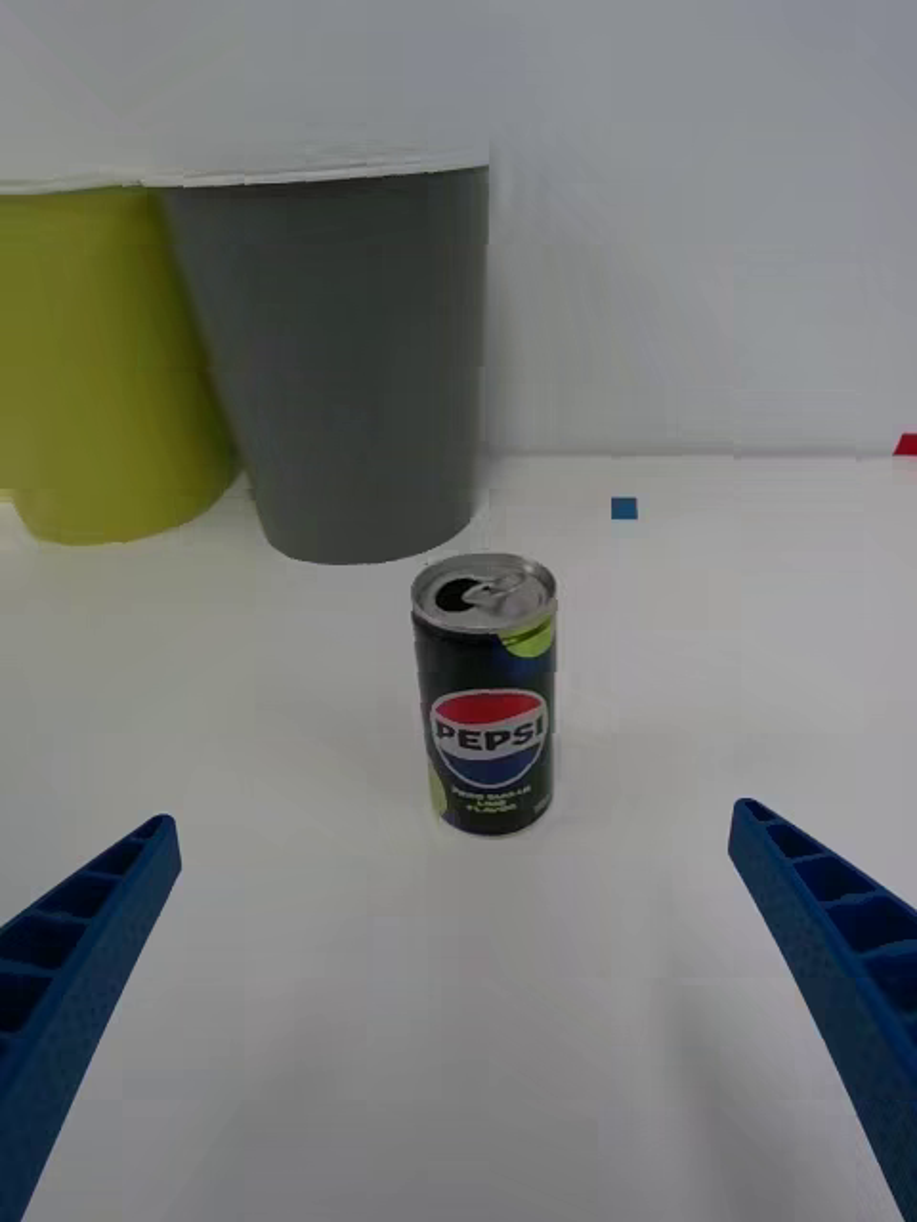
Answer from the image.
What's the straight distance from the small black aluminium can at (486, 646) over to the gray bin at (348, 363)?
23.6 cm.
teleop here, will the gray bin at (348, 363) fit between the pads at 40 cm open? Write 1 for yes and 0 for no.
1
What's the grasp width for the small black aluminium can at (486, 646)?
4.8 cm.
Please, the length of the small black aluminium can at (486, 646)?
11.1 cm.
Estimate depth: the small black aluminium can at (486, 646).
24.7 cm.
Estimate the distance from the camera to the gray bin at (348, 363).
41.6 cm.
